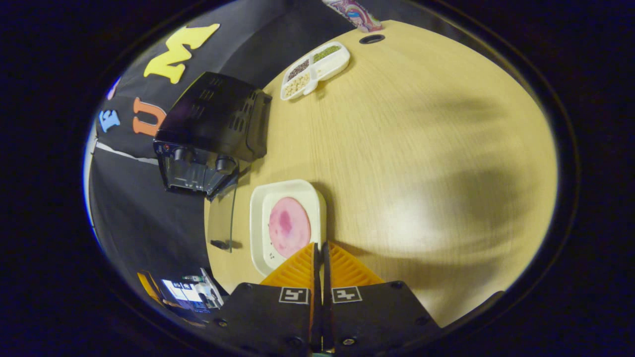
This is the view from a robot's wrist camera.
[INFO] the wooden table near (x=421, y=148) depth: 0.12 m.
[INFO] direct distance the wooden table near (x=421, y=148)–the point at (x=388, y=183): 0.05 m.
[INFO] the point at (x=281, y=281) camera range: 0.08 m.
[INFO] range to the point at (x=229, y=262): 0.37 m.
